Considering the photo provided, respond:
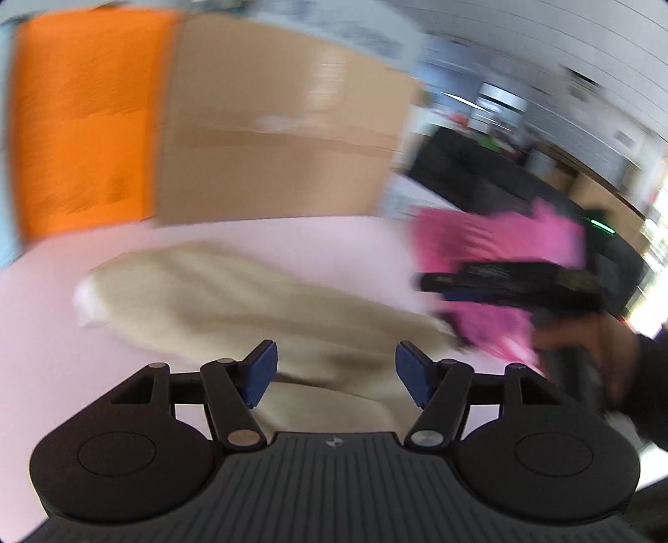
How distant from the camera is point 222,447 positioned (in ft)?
0.19

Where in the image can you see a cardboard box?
[272,125]

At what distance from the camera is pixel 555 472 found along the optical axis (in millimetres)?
42

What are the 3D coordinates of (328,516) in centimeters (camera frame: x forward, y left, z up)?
(4.0, 0.2, -3.9)

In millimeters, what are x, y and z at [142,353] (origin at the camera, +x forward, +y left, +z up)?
(196, 145, -57)

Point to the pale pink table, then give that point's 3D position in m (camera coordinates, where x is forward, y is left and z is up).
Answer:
[292, 238], at (0.396, 0.057, 0.049)

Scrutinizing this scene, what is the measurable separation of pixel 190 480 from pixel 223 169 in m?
0.36

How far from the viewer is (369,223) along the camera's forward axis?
510 mm

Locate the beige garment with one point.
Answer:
(234, 301)

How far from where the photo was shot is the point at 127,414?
59 mm

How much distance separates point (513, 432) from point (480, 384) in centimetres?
3.3

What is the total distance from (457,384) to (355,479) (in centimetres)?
4.8

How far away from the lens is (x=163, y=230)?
12.89 inches

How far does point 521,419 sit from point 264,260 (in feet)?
1.01

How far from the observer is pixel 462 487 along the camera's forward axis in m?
0.05

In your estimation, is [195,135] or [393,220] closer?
[195,135]

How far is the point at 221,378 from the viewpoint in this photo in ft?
0.29

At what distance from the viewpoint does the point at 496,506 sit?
0.04 meters

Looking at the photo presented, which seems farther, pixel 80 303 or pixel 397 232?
pixel 397 232

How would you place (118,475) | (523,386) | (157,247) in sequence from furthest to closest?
(157,247), (523,386), (118,475)
